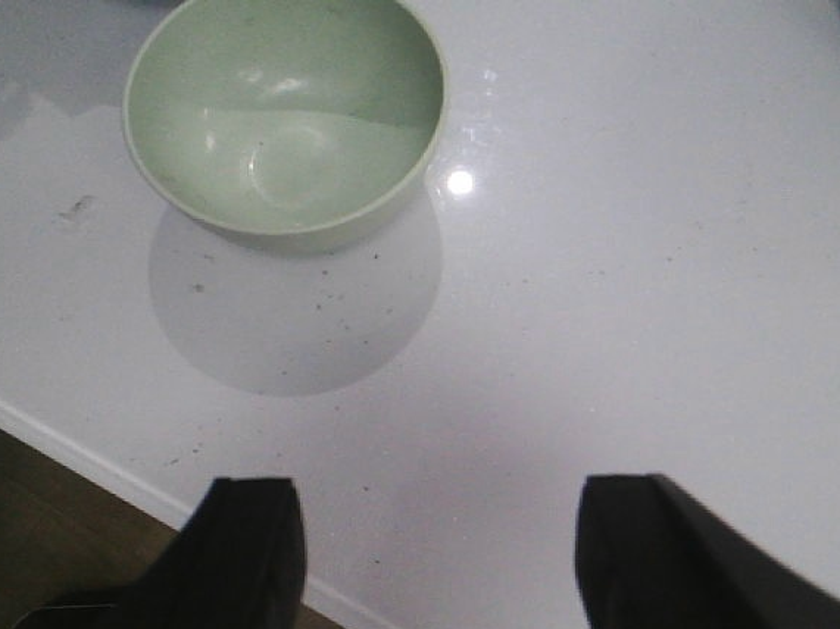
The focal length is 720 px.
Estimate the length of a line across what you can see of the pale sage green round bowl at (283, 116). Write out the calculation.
True size ≈ 12.6 cm
Edge pixels: (124, 117), (440, 117)
Apparent size = 440 - 124 = 316 px
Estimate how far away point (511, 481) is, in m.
0.30
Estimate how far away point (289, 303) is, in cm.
32.6
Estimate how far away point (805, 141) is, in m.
0.36
